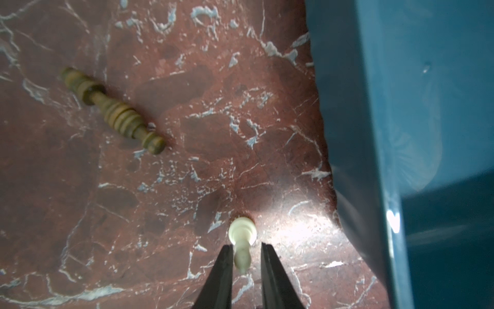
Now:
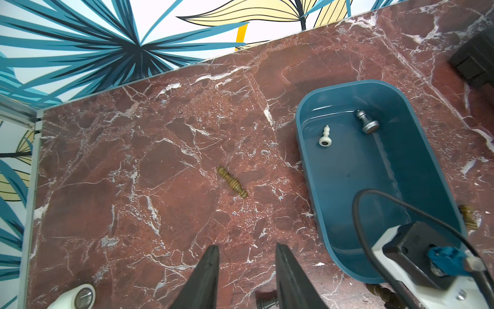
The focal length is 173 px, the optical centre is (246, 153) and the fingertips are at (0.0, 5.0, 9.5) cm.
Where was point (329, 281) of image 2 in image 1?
[348, 288]
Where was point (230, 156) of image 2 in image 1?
[103, 35]
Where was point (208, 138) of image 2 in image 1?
out of view
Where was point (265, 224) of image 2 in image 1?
[221, 205]
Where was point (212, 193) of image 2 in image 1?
[78, 145]
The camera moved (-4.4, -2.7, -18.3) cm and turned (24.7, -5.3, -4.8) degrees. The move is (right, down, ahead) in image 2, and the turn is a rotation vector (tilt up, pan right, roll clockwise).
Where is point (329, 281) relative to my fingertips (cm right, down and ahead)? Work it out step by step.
In image 1: (348, 288)
Lens distortion: small
With the camera's turn undone = (348, 288) rotated by (-24.7, 5.3, 4.8) degrees = (439, 541)
Shift in y = 541 - 281 = 260 px
Pixels from centre = 541 - 153 = 388 px
Depth = (focal length · move down - pixels from centre · move ahead) / shift = (173 · (-2.7) - 388 · (-18.3)) / 260 = (-467.1 - (-7100.4)) / 260 = 6633.3 / 260 = 25.5 cm
Right of the camera ≈ 12.2 cm
Down from the camera ≈ 17.6 cm
Offset = (right, down, depth) - fingertips = (12.2, 17.6, 25.5) - (0.0, 5.0, 9.5) = (12.2, 12.6, 16.0) cm
Between the fingers? no
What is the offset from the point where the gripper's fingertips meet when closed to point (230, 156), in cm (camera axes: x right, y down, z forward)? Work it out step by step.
In image 1: (103, 35)
Lens distortion: small
With the camera's turn undone = (103, 35) rotated by (-24.7, 5.3, 4.8) degrees = (154, 119)
Shift in x = 154 - 230 = -76 px
Pixels from centre = 154 - 246 = -92 px
Depth = (focal length · move right - pixels from centre · move ahead) / shift = (173 · (-4.4) - (-92) · (-18.3)) / (-76) = (-761.2 - 1683.6) / (-76) = -2444.8 / (-76) = 32.2 cm
Right of the camera = (x - centre x) · depth / focal length = (230 - 246) · 32.2 / 173 = -3.0 cm
Down from the camera = (y - centre y) · depth / focal length = (156 - 153) · 32.2 / 173 = 0.6 cm
Offset = (right, down, depth) - fingertips = (-3.0, 0.6, 32.2) - (0.0, 5.0, 9.5) = (-3.0, -4.4, 22.7) cm
Between the fingers? no
